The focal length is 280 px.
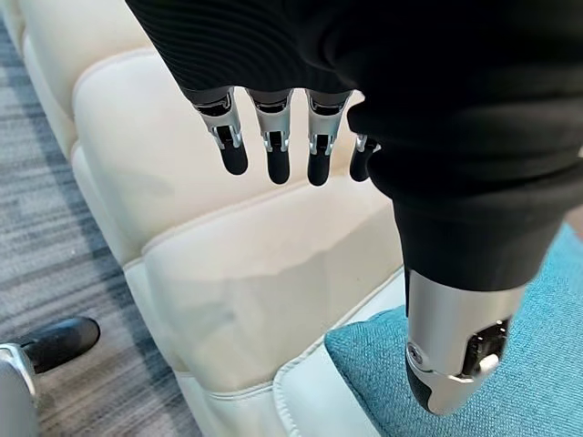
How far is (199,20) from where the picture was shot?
64 mm

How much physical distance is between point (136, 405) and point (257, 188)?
50.0 cm

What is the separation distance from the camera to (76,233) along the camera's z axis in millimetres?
536

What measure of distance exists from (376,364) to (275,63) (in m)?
0.209

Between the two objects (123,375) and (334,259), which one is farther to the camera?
(123,375)

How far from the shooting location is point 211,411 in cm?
30.2

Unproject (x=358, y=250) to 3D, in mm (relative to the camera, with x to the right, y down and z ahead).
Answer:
(75, 20, 351)

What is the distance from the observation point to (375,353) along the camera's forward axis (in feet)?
0.718

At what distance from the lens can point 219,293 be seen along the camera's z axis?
264 mm

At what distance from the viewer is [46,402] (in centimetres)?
45.1

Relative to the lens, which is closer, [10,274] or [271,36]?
[271,36]

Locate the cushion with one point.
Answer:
[537, 383]

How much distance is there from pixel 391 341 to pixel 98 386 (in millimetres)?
537

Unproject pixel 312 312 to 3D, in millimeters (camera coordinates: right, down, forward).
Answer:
(15, 82, 295)

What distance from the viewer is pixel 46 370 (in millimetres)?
451

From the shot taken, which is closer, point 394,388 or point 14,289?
point 394,388

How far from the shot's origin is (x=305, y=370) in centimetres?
27.4

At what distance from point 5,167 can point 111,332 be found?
354 millimetres
